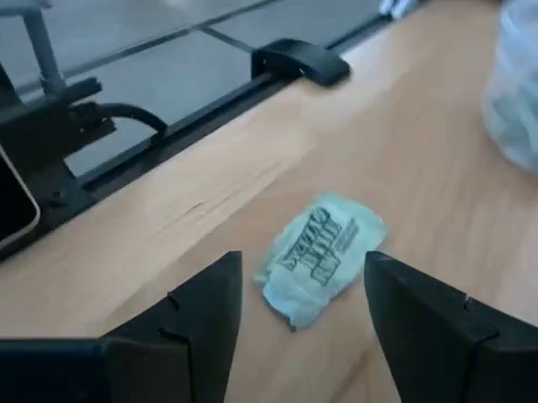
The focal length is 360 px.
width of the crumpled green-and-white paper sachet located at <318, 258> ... 31 millimeters.
